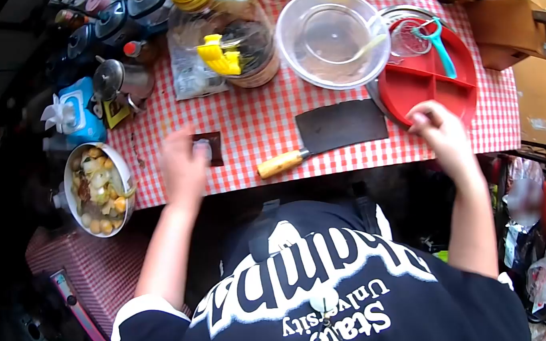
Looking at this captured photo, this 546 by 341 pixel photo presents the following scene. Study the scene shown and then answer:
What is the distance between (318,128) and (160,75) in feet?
1.155

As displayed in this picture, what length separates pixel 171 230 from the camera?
0.349 m

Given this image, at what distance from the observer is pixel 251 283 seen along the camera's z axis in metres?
0.206

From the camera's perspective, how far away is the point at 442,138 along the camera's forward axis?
25.9 cm

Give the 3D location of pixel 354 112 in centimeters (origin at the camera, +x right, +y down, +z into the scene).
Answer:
(15.8, -11.6, 45.1)

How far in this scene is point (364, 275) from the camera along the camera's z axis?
0.196 metres

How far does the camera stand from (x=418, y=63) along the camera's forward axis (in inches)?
16.04

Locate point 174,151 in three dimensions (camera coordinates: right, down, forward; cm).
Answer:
(-16.0, -3.4, 38.0)

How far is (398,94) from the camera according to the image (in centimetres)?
39.7

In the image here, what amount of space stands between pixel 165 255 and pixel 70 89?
0.446m

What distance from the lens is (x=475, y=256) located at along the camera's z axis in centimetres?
21.8

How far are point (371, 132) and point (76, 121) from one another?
2.037 ft

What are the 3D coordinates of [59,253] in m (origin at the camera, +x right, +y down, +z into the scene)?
(-0.897, 0.305, 0.689)

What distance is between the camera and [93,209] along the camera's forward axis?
0.434m

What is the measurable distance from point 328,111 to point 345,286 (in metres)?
0.342

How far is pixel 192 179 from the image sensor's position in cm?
38.0
